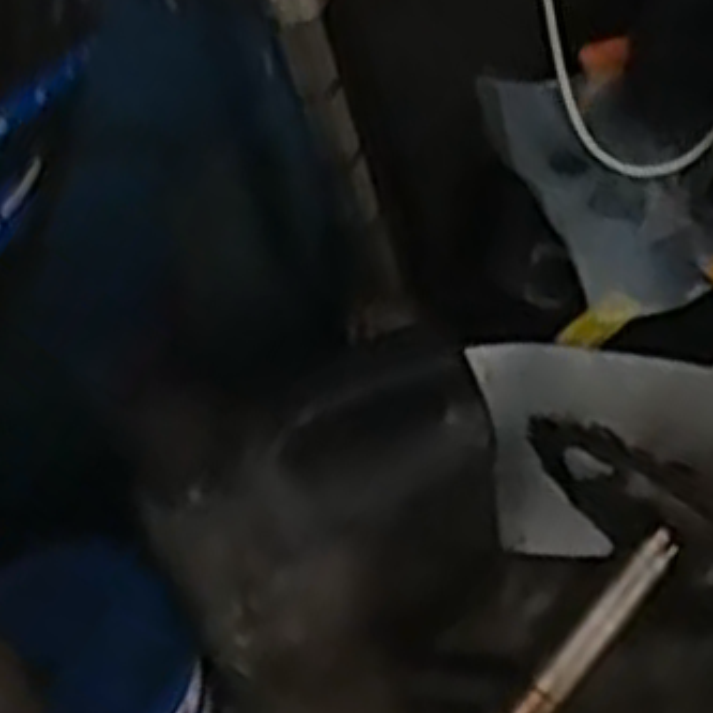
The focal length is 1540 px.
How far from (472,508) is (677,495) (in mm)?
83

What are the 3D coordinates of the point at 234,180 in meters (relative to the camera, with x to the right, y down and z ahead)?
(-0.052, -0.075, 0.694)

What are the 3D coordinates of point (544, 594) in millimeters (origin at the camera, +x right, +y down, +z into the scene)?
(85, 108, 690)

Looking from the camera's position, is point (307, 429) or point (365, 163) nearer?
point (307, 429)

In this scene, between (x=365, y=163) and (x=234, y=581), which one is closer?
(x=234, y=581)

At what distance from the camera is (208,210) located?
26.84 inches

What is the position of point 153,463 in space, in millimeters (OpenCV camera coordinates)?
(-70, 38, 542)

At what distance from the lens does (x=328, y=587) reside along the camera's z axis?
59.5 centimetres

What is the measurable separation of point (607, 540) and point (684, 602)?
55mm

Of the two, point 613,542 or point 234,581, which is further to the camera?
point 613,542

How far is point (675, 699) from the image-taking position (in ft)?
2.12

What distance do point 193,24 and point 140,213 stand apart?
0.07 m

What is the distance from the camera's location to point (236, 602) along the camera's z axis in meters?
0.58

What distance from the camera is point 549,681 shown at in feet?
1.95

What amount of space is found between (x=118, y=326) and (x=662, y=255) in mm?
260

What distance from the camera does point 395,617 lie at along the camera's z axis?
63.6 cm

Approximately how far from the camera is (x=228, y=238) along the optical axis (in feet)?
2.27

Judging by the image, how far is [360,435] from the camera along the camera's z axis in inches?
21.57

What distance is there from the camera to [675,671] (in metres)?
0.65

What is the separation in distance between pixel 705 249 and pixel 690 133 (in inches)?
3.65

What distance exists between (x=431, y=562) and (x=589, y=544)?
11.1cm
